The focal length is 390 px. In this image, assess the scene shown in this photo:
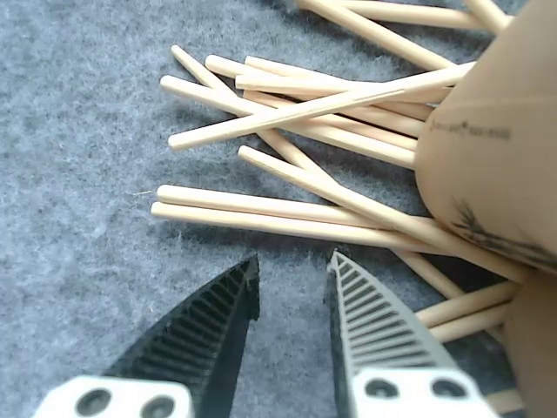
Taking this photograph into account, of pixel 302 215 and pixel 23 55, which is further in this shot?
pixel 23 55

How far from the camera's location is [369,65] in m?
0.14

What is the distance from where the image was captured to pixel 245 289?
0.375ft

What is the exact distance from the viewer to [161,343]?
9.1cm

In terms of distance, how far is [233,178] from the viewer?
5.42 inches

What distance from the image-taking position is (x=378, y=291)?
10.5 centimetres

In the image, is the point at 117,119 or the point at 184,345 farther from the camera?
the point at 117,119

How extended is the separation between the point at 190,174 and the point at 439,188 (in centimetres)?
8.2

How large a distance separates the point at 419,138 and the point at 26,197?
13.8 cm

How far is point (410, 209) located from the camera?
0.436ft

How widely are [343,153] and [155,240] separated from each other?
72 millimetres

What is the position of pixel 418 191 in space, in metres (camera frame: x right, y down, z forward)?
(0.047, -0.006, 0.133)

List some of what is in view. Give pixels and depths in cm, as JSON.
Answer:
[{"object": "wooden chopsticks", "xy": [287, 214], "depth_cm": 12.5}]

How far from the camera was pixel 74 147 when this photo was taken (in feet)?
0.47

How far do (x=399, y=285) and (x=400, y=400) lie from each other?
63 millimetres

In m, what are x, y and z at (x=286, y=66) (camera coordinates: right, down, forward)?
(0.003, -0.049, 0.137)

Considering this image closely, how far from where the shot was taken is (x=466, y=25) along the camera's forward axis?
0.13 metres

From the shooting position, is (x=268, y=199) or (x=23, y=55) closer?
(x=268, y=199)
